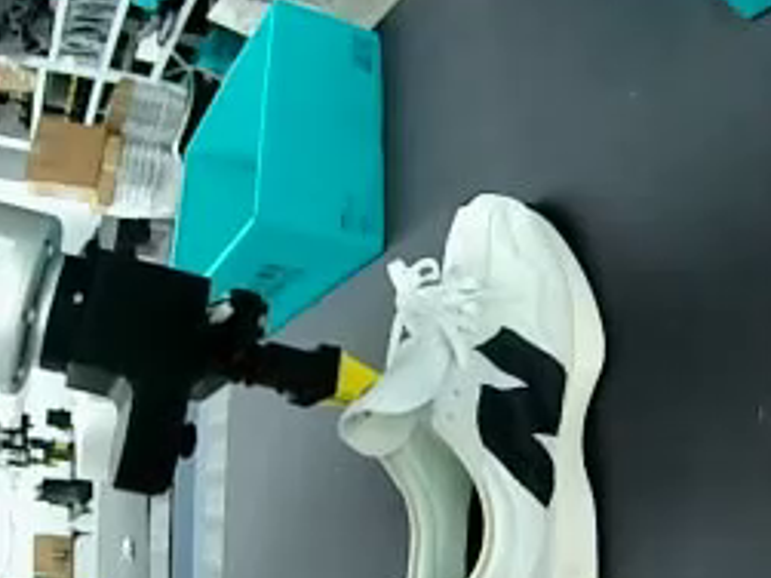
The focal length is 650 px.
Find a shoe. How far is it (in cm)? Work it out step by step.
Position in the image: (499, 327)
Edge pixels: (348, 413), (582, 422)
Span in the image = sqrt((582 - 348)^2 + (422 - 413)^2) = 234 px
Physical span ≈ 14.0 cm
Distance = focal length * physical span / span in the image = 650 * 14.0 / 234 = 38.9 cm
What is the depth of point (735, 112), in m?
0.299
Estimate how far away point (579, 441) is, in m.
0.371
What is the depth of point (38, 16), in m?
3.106
